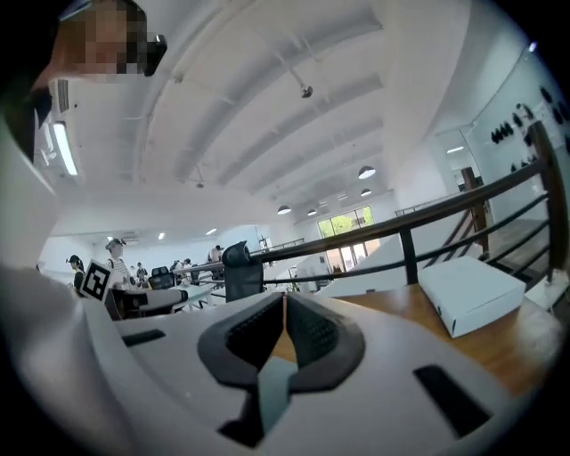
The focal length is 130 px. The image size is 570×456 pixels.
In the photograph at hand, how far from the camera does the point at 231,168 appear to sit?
4.003m

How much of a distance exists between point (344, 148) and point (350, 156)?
2.236 feet

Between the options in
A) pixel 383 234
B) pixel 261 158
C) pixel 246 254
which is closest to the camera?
pixel 383 234

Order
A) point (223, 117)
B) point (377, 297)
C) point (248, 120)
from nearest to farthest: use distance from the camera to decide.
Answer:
point (377, 297), point (223, 117), point (248, 120)

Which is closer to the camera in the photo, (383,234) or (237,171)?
(383,234)

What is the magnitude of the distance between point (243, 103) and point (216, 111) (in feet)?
1.857

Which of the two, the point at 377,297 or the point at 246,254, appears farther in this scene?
the point at 246,254

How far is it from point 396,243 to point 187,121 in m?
4.136

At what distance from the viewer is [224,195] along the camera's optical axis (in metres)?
4.788

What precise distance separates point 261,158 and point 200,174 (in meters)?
1.922

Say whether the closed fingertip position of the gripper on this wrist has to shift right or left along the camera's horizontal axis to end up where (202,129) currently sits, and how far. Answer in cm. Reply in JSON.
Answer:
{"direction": "left", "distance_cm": 171.7}

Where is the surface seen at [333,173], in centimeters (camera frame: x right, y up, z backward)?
(198.5, 214.0, -513.5)

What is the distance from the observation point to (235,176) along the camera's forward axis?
4.141 m

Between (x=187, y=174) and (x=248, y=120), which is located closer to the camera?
(x=248, y=120)

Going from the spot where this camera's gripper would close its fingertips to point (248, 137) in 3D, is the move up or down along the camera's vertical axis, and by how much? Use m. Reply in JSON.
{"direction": "up", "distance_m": 2.251}

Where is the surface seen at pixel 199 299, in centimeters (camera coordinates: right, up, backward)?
(-89.2, -78.0, -116.2)

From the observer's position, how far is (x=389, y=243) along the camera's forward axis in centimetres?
165.2

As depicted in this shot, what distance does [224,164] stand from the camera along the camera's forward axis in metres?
3.659

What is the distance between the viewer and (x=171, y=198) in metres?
3.460

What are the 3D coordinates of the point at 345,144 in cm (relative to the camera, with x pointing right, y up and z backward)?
(189.2, 254.7, -366.5)

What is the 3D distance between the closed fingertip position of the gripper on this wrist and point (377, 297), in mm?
576

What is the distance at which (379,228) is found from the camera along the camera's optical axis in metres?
0.597

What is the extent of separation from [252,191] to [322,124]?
3589mm

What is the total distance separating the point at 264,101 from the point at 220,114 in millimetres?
908

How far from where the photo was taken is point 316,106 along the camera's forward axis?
242.4 cm

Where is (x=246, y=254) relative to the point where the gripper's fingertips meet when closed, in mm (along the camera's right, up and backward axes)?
(-247, -137, -742)

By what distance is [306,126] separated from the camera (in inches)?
112.12
